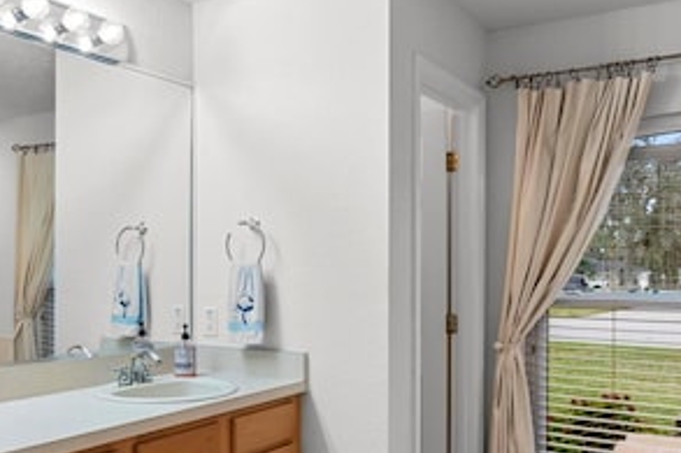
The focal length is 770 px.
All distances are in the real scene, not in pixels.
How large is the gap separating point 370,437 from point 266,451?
0.38m

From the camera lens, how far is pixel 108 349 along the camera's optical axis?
2.88 meters

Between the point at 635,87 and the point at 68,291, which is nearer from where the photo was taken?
the point at 68,291

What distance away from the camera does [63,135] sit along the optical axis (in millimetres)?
2714

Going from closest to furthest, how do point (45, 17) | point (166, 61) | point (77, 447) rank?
point (77, 447) < point (45, 17) < point (166, 61)

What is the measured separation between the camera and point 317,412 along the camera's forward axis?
9.25ft

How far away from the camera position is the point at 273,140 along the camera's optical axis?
2945mm

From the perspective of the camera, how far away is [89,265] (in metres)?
2.82

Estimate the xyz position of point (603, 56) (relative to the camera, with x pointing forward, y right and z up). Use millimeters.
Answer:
(3381, 1118, 716)

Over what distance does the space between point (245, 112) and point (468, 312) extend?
135cm

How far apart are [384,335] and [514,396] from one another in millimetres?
977

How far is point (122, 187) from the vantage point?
2.95 metres

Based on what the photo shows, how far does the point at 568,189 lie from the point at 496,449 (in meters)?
1.17

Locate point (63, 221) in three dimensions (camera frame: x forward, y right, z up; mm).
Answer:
(2723, -996, 13)

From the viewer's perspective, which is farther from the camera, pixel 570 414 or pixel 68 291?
pixel 570 414

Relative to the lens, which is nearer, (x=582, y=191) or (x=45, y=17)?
(x=45, y=17)

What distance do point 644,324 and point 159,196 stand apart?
2101 mm

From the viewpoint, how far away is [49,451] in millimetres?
1861

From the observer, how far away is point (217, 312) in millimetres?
3028

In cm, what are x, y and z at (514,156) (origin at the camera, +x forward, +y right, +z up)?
(351, 78, 31)

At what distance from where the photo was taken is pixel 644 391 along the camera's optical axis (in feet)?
10.7

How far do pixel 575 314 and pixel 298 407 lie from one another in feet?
4.51

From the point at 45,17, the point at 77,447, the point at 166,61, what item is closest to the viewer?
the point at 77,447
